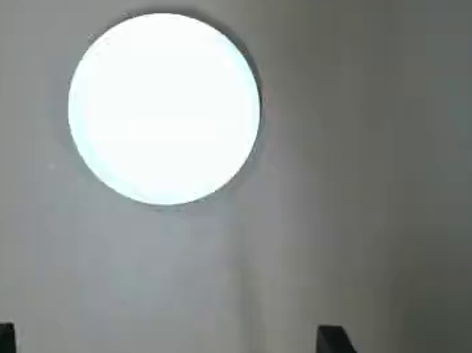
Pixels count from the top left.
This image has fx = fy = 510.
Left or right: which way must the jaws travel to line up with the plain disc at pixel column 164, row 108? The plain disc at pixel column 164, row 108 is positioned to the gripper's left.
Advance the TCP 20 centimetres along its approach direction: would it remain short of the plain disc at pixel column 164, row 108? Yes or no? yes
